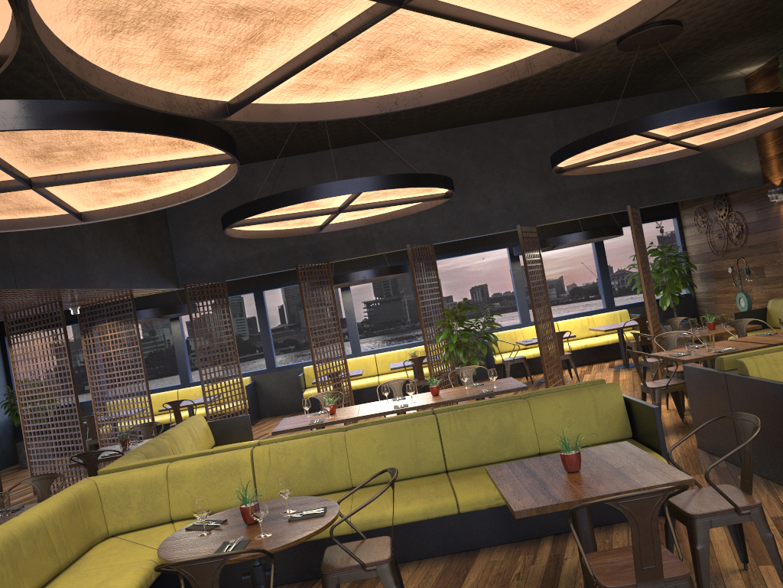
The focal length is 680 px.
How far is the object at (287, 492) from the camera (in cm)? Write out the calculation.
Edges: (281, 475), (289, 514)
Physical span ≈ 23.0 cm
Apparent span = √((289 − 281)² + (514 − 475)²) = 40 px
Depth = focal length × physical span / apparent span = 680 × 23.0 / 40 = 391.0 cm
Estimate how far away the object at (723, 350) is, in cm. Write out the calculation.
Edges: (712, 352), (737, 348)
Physical span ≈ 26.2 cm
Apparent span = √((737 − 712)² + (352 − 348)²) = 25 px
Depth = focal length × physical span / apparent span = 680 × 26.2 / 25 = 712.6 cm
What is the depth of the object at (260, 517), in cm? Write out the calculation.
Edges: (259, 497), (264, 538)
Physical span ≈ 21.8 cm
Apparent span = √((264 − 259)² + (538 − 497)²) = 41 px
Depth = focal length × physical span / apparent span = 680 × 21.8 / 41 = 361.6 cm
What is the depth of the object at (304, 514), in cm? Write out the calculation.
Edges: (287, 517), (326, 511)
Physical span ≈ 22.1 cm
Apparent span = √((326 − 287)² + (517 − 511)²) = 39 px
Depth = focal length × physical span / apparent span = 680 × 22.1 / 39 = 385.3 cm
